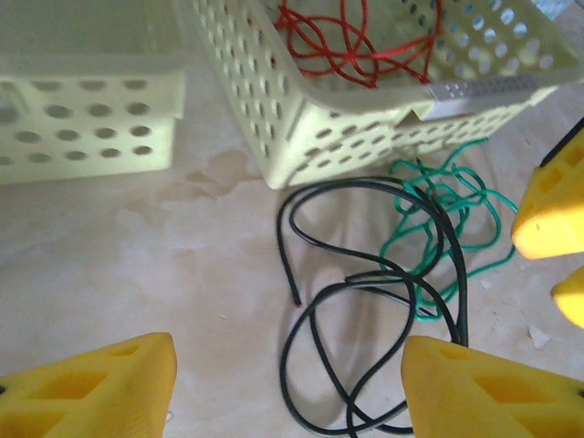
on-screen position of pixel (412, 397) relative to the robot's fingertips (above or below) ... below
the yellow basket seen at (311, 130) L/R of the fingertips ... right
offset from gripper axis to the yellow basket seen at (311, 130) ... right 0.010 m, up 0.038 m
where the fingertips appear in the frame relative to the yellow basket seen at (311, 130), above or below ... below
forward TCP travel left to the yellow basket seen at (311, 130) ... 0.094 m
